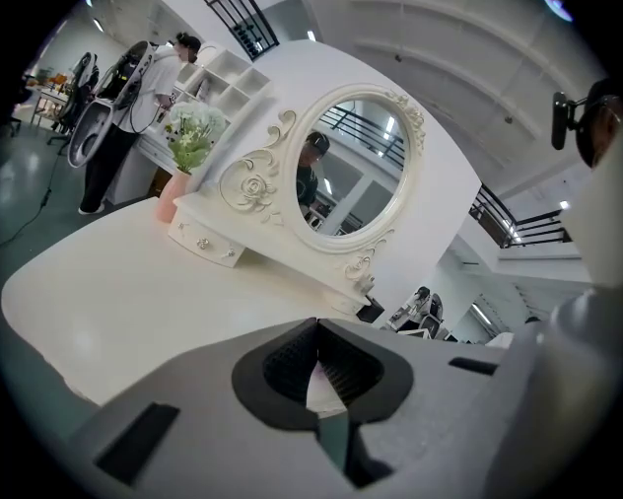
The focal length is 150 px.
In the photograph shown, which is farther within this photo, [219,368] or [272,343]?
[272,343]

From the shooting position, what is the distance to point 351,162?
2.910 m

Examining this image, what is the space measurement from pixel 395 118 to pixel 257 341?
0.779 meters

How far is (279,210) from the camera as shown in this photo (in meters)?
0.432

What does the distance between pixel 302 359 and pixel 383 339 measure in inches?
2.04

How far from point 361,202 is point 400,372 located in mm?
3367

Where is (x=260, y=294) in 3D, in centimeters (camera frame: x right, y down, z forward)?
(-12.4, 11.0, 34.7)

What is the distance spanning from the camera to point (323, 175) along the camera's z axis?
121.95 inches

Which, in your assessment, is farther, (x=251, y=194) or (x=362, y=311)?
(x=362, y=311)

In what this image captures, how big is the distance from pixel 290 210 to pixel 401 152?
3.858 m

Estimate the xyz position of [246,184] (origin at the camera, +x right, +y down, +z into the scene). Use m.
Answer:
(-0.169, -0.168, 0.352)

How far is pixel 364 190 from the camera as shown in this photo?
2986 millimetres

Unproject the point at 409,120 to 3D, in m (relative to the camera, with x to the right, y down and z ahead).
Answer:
(0.383, -0.505, 0.403)

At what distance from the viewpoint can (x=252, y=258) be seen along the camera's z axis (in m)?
0.459

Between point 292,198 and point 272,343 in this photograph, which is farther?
point 292,198

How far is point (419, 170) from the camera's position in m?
0.519

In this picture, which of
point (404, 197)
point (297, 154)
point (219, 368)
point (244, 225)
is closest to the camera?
point (219, 368)

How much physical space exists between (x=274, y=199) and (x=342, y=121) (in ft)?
13.125

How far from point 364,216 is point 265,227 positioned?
119.19 inches

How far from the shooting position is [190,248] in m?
0.275

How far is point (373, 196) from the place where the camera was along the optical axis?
297.1cm

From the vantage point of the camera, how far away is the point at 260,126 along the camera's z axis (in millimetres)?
1288

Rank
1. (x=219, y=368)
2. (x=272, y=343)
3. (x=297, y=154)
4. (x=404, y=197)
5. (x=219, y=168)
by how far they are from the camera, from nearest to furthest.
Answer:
(x=219, y=368)
(x=272, y=343)
(x=297, y=154)
(x=404, y=197)
(x=219, y=168)
